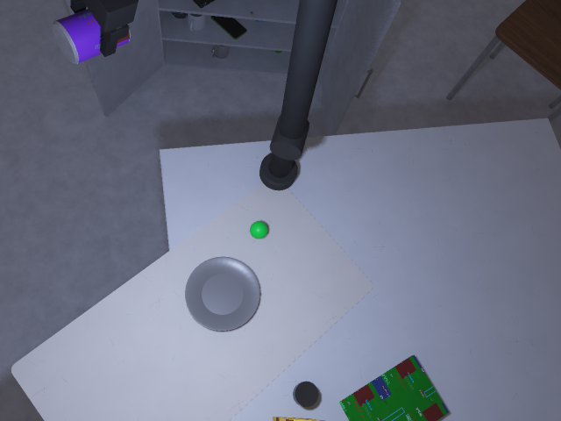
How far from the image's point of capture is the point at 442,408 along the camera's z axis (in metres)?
1.018

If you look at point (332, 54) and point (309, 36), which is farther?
point (332, 54)

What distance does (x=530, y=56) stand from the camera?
6.286 ft

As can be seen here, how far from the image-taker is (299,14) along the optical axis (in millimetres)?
685

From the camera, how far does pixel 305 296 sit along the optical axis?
3.514 ft

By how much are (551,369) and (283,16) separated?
153.1cm

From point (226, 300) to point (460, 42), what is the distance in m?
2.073

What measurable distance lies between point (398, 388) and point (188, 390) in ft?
1.400

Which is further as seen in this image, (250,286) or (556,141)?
(556,141)

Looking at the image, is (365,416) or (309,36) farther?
(365,416)

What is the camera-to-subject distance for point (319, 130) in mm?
2193

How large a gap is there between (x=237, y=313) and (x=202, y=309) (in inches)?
2.87

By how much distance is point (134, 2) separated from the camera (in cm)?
73.4

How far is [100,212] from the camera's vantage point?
191.0 cm

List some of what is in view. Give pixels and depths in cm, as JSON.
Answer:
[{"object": "cylinder", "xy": [305, 394], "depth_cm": 97.5}, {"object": "plate", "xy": [222, 293], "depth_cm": 104.2}, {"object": "ball", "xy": [259, 230], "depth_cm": 106.9}]

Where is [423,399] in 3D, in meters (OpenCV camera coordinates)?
(0.296, 0.390, 1.019)

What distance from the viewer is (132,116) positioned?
6.827 ft

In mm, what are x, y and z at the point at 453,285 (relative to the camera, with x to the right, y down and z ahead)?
(397, 172, 1133)
